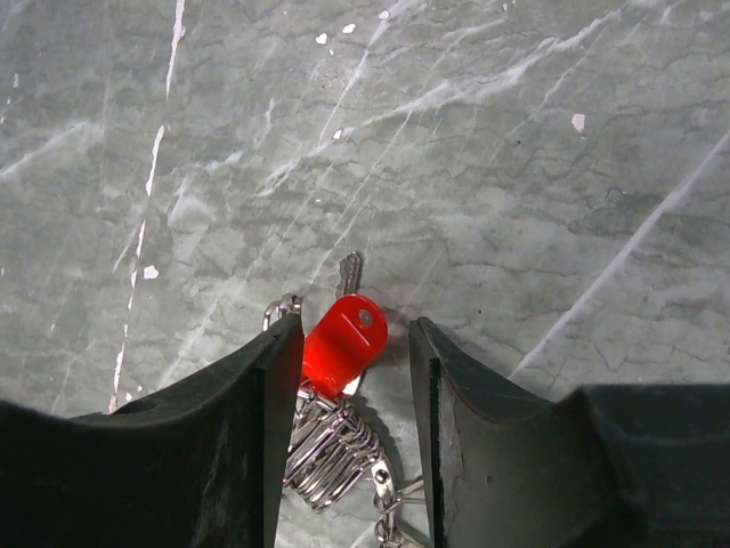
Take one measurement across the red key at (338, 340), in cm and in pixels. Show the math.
Real size ~ 2.1 cm
Opposite edges: (318, 323), (366, 365)
Size in pixels = sqrt((366 - 318)**2 + (365 - 323)**2) = 64 px
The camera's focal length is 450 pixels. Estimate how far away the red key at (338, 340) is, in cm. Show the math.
Depth = focal length * real size / size in pixels = 450 * 2.1 / 64 = 14.8 cm
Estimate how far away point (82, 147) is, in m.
0.21
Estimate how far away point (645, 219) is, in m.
0.13
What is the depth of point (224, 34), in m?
0.18
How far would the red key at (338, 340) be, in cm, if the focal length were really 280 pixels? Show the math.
Depth = focal length * real size / size in pixels = 280 * 2.1 / 64 = 9.2 cm
